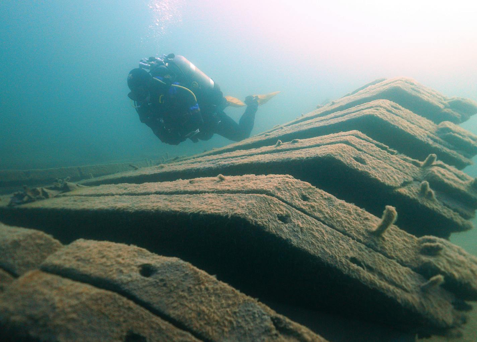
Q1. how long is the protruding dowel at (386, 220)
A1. About 4.4 in

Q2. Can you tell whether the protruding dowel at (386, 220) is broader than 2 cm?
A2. Yes

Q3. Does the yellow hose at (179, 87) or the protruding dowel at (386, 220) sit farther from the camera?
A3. The yellow hose

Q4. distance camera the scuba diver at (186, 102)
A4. About 78.2 in

